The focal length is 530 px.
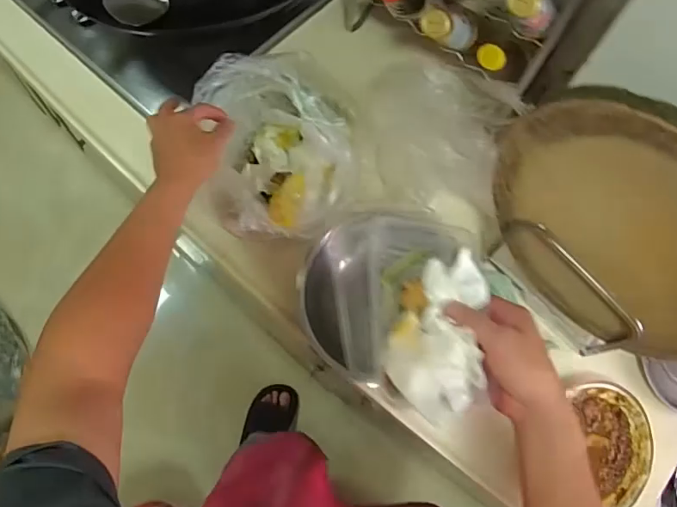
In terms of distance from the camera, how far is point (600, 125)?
1.393 ft

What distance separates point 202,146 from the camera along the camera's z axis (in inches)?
22.30

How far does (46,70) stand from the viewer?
2.736 feet

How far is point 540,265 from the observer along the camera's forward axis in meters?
0.648

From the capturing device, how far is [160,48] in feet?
2.652

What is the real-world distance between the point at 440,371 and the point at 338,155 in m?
0.326

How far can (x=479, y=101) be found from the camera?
2.347 ft

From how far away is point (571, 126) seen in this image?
17.58 inches

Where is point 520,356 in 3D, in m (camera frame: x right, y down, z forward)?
(0.151, 0.085, 0.414)

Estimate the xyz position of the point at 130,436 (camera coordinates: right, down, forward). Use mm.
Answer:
(-601, 536, 1387)

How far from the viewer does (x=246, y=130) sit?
0.722 m

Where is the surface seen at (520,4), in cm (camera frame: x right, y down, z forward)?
(19.4, -26.2, 49.1)

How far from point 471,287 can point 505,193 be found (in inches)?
7.50

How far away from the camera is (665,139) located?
38.7 centimetres
